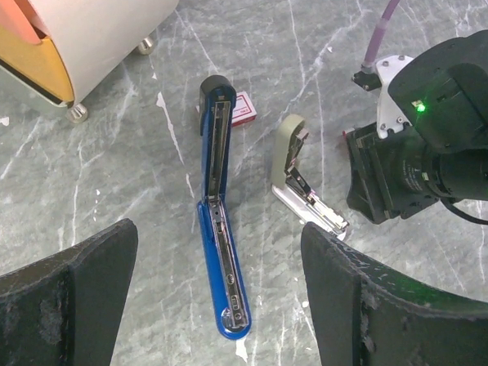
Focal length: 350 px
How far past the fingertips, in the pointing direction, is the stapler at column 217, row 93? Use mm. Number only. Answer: 160
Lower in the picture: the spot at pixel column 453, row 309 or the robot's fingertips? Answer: the spot at pixel column 453, row 309
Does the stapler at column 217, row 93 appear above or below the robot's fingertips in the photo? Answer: above
